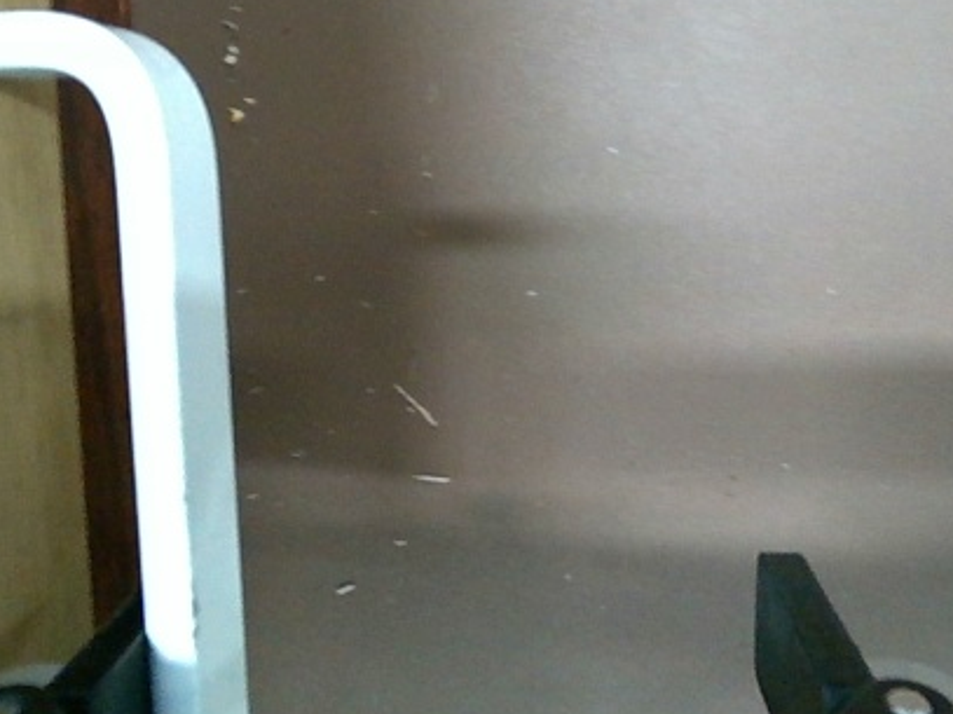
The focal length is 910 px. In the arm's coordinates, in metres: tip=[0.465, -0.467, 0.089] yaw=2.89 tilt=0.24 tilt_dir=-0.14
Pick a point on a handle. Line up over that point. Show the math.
Handle: pixel (181, 378)
Going straight down, the gripper lands at: (595, 425)
Error right in the image ~ -0.024 m
Error up in the image ~ 0.052 m
Image right, in the arm's axes = (cos(yaw), sin(yaw)) = (cos(2.89), sin(2.89)) = (-0.969, 0.249)
Image up, in the arm's axes = (-sin(yaw), cos(yaw)) = (-0.249, -0.969)
Move = error right * image right + error up * image up = -0.024 * (-0.969, 0.249) + 0.052 * (-0.249, -0.969) = (0.010, -0.056) m
New position = tip + move = (0.465, -0.467) + (0.010, -0.056) = (0.475, -0.523) m
Distance to move = sqrt(0.010**2 + (-0.056)**2) = 0.057 m
Lined up already (within 0.02 m)? 0.057 >= 0.02, so no
